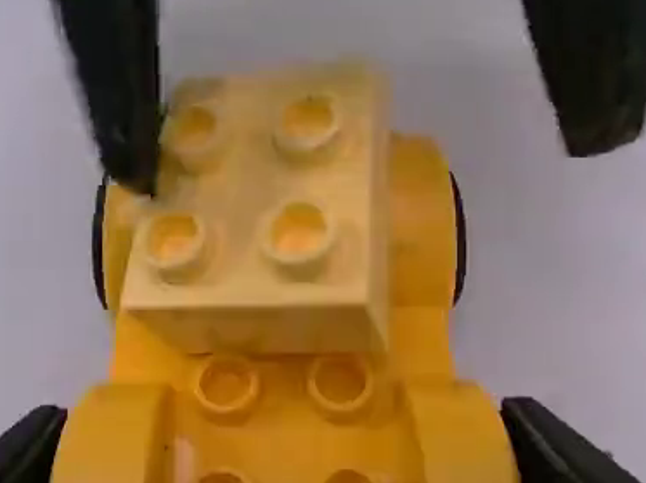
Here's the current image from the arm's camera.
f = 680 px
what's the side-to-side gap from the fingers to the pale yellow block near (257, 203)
Left: 0.2 inches.
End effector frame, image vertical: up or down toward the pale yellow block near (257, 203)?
Up.
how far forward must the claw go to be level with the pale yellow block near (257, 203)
Approximately 0.5 inches.
